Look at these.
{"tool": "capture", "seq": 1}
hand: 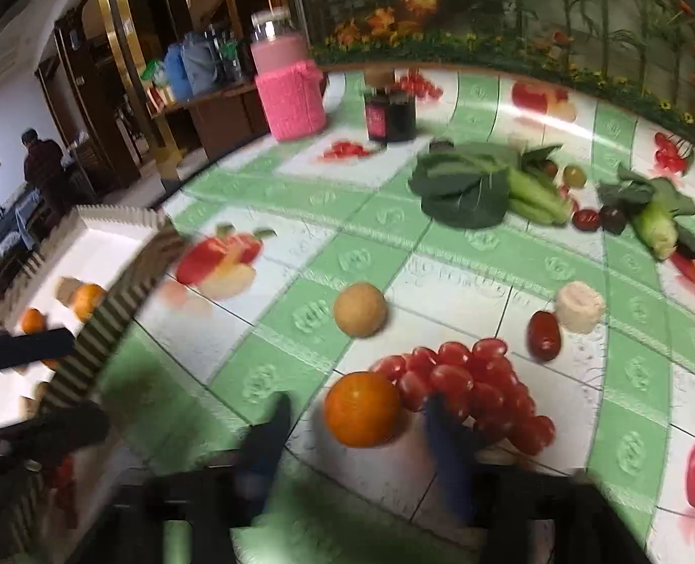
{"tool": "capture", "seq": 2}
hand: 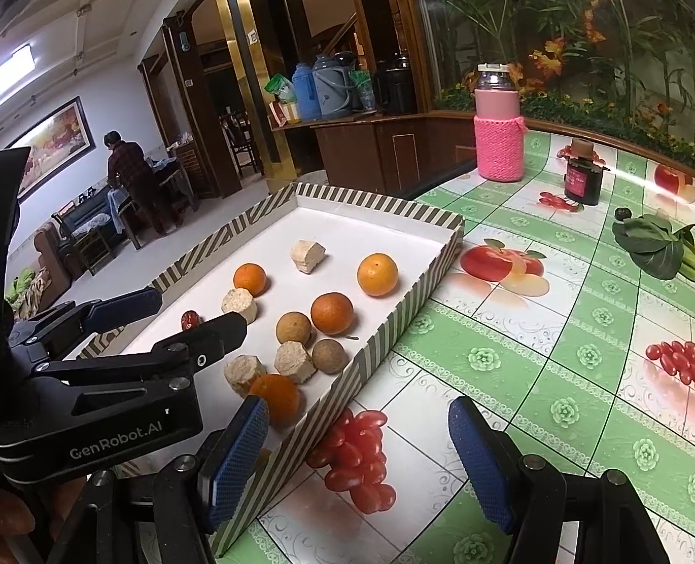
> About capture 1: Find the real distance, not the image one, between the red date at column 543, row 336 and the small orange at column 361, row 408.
94 mm
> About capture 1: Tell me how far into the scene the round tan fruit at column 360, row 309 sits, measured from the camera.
148 mm
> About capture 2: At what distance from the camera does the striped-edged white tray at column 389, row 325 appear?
191 mm
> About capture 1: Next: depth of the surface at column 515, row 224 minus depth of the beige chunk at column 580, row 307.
74 mm
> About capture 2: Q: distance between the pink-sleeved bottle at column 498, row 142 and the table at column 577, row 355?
338 mm
